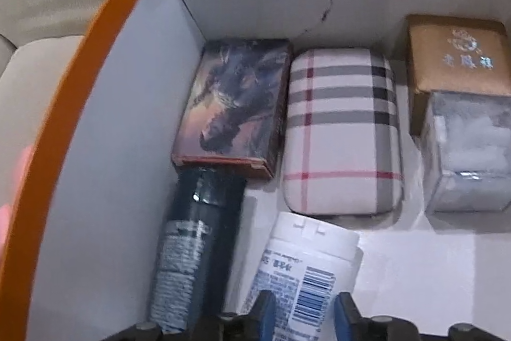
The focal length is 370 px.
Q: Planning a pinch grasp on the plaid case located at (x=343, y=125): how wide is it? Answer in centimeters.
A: 6.2 centimetres.
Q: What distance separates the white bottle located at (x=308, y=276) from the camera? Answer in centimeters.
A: 14.5 centimetres.
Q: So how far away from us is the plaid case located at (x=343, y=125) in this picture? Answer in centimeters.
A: 19.5 centimetres.
